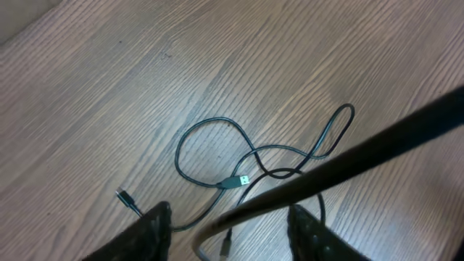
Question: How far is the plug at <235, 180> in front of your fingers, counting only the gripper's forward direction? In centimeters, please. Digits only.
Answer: 20.5

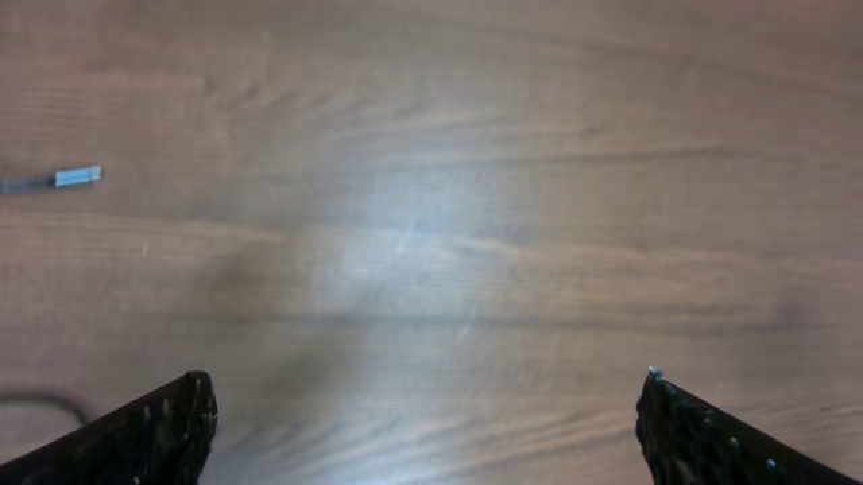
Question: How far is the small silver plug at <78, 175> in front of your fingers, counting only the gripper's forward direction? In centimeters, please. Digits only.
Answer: 25.2

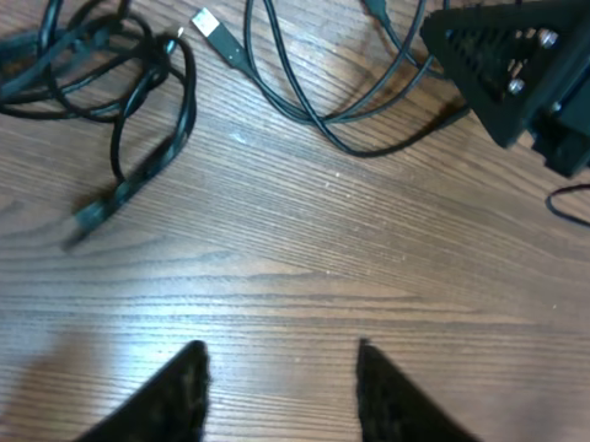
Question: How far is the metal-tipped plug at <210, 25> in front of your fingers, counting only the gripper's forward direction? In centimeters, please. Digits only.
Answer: 20.5

